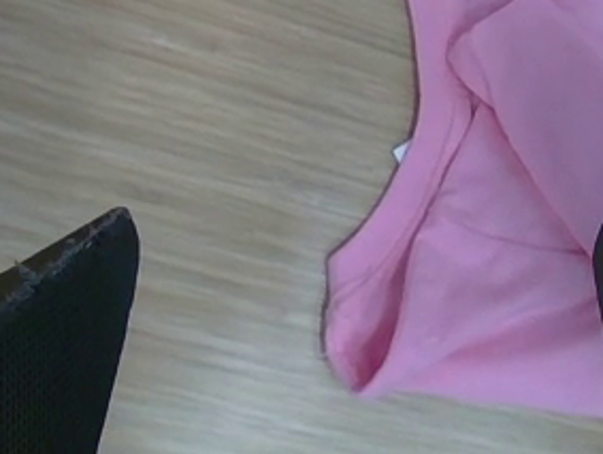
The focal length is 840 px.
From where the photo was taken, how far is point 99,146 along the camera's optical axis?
351mm

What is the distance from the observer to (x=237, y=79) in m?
0.359

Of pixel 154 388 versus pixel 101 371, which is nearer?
pixel 101 371

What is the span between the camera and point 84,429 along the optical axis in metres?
0.130

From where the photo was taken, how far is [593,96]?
1.257 ft

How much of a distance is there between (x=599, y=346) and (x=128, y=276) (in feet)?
0.950

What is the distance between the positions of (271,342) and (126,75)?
0.415 feet

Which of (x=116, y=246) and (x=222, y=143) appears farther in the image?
(x=222, y=143)

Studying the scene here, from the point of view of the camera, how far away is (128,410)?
0.353 metres

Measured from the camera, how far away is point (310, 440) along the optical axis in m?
0.364

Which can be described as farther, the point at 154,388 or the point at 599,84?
the point at 599,84

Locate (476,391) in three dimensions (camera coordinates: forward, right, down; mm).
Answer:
(374, 78, 72)

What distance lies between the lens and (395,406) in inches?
14.57

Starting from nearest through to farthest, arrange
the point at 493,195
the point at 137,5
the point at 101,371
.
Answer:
the point at 101,371, the point at 137,5, the point at 493,195

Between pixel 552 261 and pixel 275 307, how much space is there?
128 mm

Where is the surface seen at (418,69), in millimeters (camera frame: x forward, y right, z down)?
(371, 53, -71)

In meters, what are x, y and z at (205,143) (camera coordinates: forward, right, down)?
(0.357, -0.040, -0.036)

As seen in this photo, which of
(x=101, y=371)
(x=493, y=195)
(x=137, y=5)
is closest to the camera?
(x=101, y=371)

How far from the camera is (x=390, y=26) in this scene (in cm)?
36.9

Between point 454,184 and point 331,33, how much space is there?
0.287ft

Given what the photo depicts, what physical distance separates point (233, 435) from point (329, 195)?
0.107 meters

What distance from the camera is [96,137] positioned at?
35.0 cm

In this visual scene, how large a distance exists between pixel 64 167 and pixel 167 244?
0.051 m
